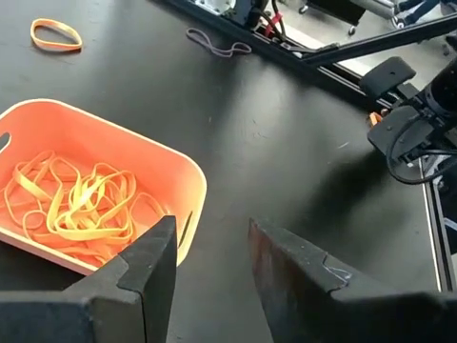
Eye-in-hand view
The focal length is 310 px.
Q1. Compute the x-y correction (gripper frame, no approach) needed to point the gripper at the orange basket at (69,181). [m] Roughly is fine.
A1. left 0.10 meters; down 0.03 meters

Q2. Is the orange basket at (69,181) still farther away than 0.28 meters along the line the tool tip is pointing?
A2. no

